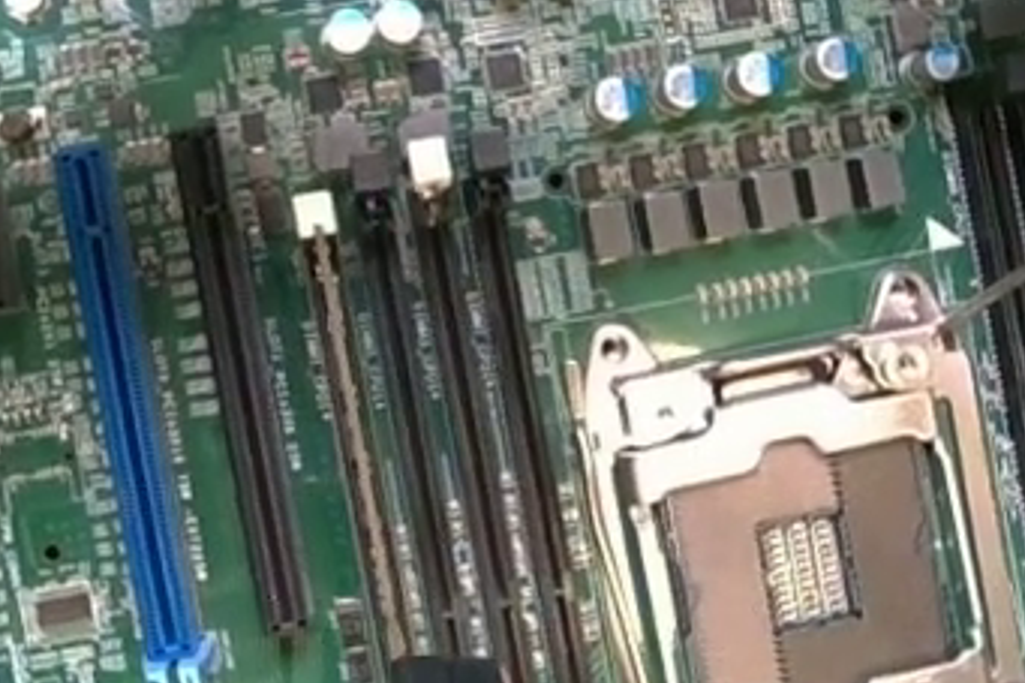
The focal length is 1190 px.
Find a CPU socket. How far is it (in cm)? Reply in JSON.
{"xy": [795, 503], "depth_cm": 22.1}
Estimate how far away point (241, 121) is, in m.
0.218
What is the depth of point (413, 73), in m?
0.220
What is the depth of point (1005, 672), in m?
0.223
